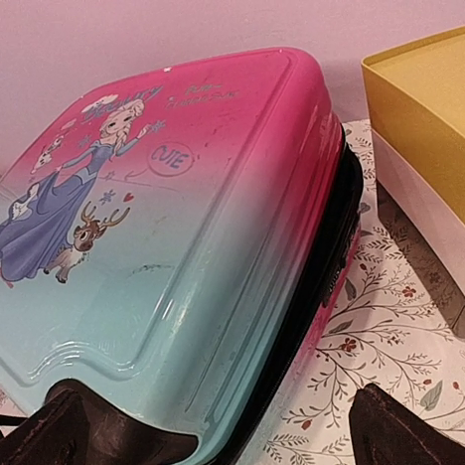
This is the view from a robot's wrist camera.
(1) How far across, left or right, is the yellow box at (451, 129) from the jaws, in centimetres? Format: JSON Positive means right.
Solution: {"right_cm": 15.0}
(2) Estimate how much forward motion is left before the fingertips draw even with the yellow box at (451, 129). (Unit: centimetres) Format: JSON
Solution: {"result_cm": 12.2}
